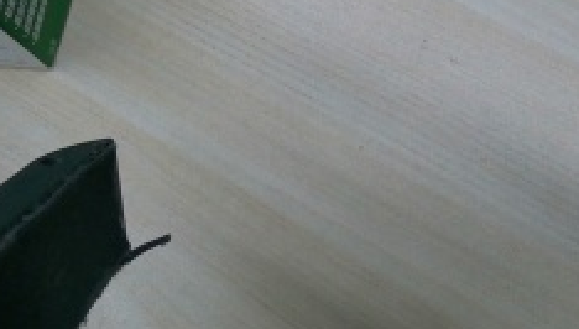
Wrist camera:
In this picture, how far from the camera is pixel x=310, y=48?
[a] 0.157 m
[b] 0.065 m
[c] 0.101 m
Answer: [a]
What distance separates pixel x=374, y=48 from the camera?
[a] 0.342 m
[b] 0.156 m
Answer: [b]
Tell me the distance from the viewpoint to pixel x=513, y=176.
[a] 0.089 m
[b] 0.143 m
Answer: [b]
For pixel x=45, y=201 and pixel x=431, y=278, which is farther from the camera?
[a] pixel x=45, y=201
[b] pixel x=431, y=278
Answer: [b]
Next, the distance between pixel x=431, y=278 and pixel x=142, y=38.
[a] 0.108 m
[b] 0.236 m
Answer: [a]
